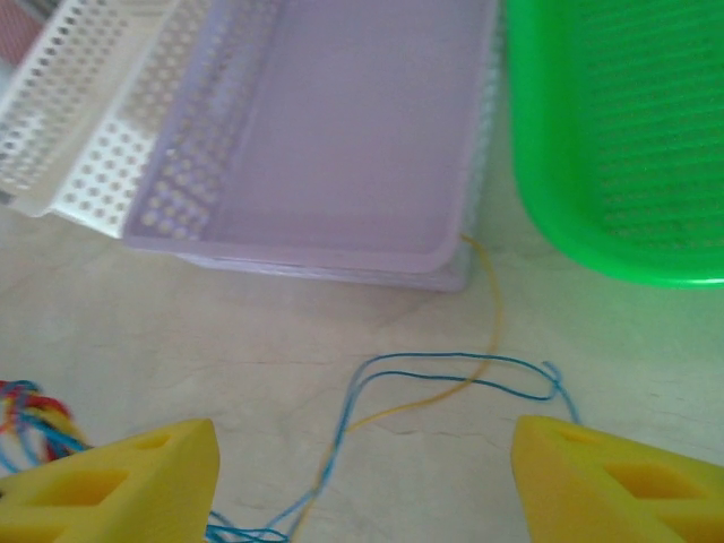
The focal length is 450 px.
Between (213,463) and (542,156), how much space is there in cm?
19.1

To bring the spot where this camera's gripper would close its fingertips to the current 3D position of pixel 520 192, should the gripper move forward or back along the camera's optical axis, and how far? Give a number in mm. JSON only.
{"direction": "forward", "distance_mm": 114}

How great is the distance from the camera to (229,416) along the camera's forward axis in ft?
1.105

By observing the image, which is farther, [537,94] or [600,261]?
[537,94]

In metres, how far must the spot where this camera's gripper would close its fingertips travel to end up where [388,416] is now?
0.207

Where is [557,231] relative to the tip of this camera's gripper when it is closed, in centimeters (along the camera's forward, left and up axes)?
(10.0, -8.6, 5.3)

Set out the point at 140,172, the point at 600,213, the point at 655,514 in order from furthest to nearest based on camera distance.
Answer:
the point at 140,172, the point at 600,213, the point at 655,514

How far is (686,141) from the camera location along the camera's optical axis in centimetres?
27.1

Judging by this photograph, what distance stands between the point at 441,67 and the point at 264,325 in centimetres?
25.8

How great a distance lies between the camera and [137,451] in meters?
0.076

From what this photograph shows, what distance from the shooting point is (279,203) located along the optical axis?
387mm

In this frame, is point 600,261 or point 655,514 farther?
point 600,261

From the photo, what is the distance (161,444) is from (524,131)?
0.203m

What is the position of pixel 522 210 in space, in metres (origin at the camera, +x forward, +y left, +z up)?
(0.302, -0.113, 0.042)

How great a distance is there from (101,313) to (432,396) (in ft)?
1.102

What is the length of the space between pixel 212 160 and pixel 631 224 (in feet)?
1.089

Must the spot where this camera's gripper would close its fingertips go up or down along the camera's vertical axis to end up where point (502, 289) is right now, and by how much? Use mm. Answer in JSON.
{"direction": "up", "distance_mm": 25}

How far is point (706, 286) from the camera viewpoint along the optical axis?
0.167 meters

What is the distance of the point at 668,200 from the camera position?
26.4cm

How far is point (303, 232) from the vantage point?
0.366m

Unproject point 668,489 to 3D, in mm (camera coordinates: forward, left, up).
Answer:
(69, -48, -34)

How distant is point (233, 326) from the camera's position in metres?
0.365

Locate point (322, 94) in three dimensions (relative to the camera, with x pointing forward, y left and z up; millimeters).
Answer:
(412, 31, 166)

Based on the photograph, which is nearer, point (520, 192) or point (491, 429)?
point (520, 192)

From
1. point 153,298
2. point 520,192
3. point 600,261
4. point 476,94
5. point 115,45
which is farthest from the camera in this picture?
point 115,45

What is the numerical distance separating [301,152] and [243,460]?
25.8cm

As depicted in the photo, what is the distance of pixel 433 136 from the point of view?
1.143 feet
